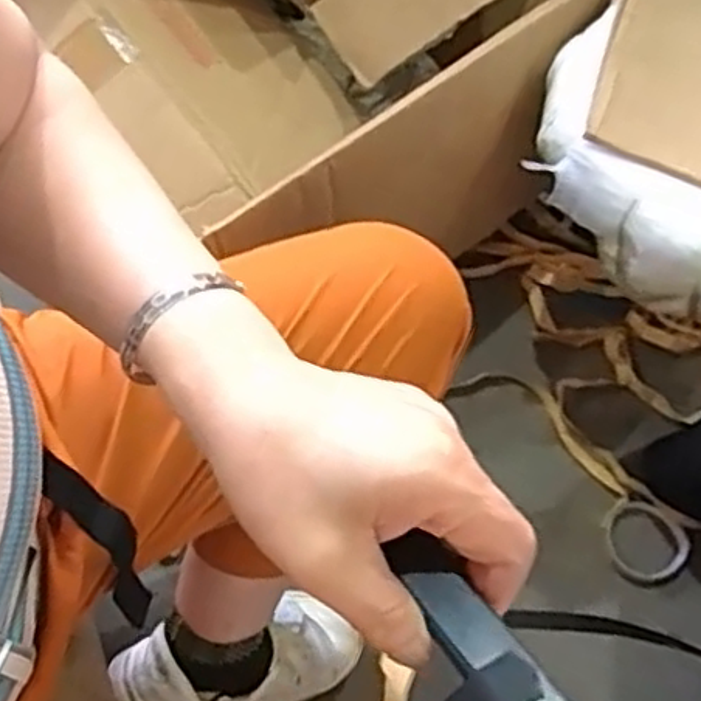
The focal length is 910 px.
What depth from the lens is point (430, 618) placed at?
292mm

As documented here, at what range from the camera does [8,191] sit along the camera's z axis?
32.2cm

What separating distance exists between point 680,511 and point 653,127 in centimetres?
40.1

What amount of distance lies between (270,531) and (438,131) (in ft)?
1.94

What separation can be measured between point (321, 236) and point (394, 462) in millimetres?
368

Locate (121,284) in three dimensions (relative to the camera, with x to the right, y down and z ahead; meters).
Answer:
(-0.083, -0.024, 0.320)

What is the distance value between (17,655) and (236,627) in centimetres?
34.1

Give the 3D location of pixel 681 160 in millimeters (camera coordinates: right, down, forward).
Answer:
(257, -152, 801)

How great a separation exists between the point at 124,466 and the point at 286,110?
0.46m

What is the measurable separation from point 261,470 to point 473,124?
61.7 cm

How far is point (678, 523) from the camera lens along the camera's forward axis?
1.00 meters

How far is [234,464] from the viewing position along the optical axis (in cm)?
28.2

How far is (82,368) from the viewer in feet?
1.67

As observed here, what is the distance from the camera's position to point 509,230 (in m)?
1.08

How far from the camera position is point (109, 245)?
1.043 ft

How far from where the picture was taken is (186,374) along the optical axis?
29.6 cm

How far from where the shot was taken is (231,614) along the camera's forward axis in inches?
27.18

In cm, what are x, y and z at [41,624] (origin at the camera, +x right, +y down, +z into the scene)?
(-14.3, 12.7, 40.0)
